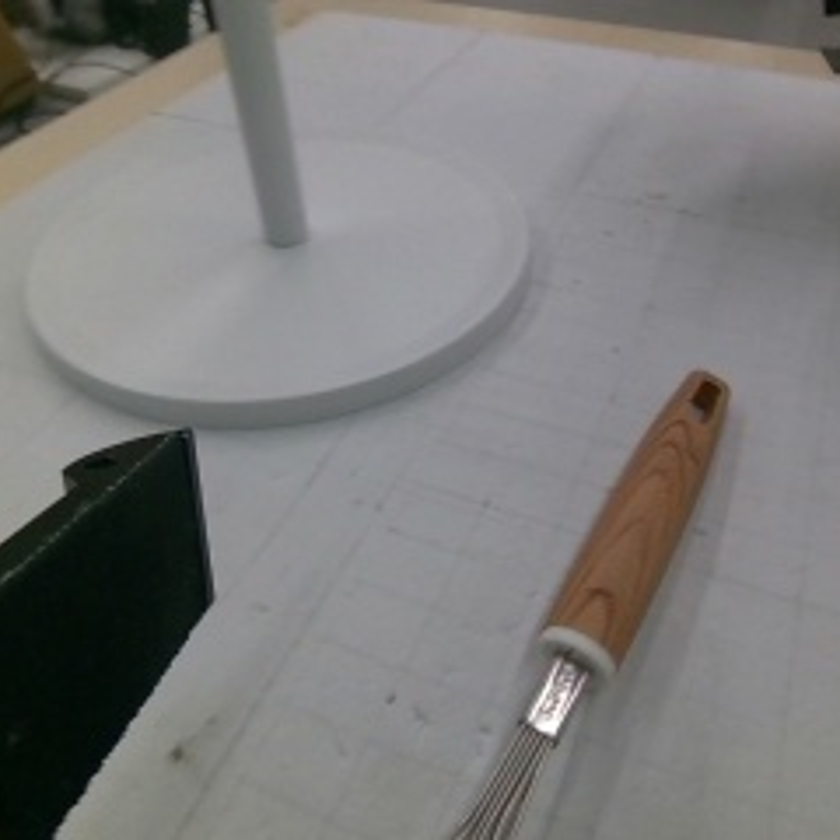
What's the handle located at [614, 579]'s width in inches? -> 0.9 inches.
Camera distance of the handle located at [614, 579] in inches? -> 7.7 inches.
